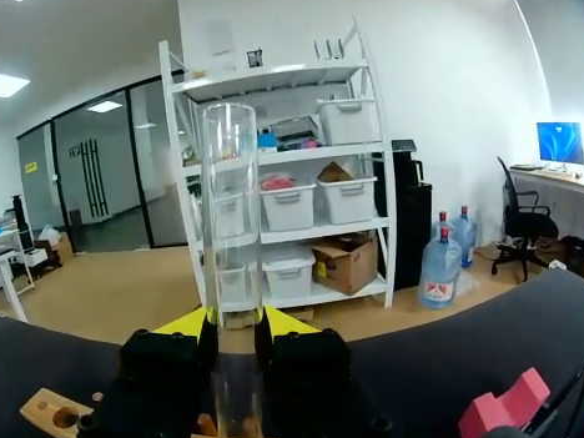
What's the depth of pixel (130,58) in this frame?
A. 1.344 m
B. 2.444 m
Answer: B
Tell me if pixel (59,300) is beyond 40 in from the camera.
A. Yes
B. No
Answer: A
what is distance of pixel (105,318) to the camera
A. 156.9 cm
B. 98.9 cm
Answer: A
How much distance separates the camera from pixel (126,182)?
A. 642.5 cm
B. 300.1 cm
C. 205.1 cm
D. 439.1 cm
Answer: B
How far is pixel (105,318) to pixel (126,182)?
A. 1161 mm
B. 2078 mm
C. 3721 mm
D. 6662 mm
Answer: B
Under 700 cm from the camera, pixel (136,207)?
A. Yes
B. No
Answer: A
